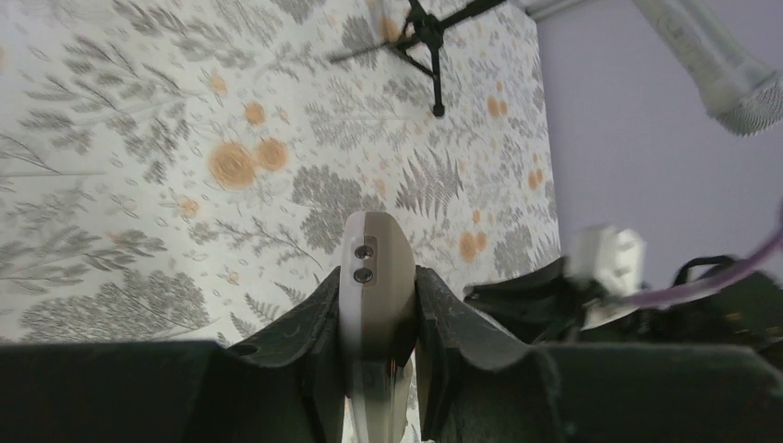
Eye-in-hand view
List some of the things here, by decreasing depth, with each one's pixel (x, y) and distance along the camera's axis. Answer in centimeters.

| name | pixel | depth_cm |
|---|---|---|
| black tripod | [419, 25] | 45.3 |
| gray microphone | [738, 90] | 30.6 |

